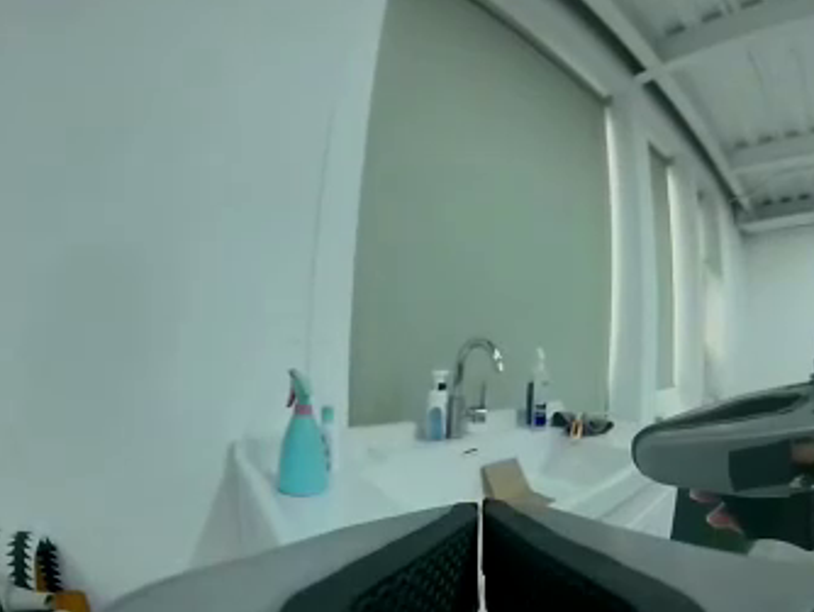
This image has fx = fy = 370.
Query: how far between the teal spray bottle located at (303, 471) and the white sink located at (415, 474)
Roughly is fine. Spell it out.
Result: eleven inches
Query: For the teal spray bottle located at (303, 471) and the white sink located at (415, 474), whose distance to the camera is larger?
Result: the white sink
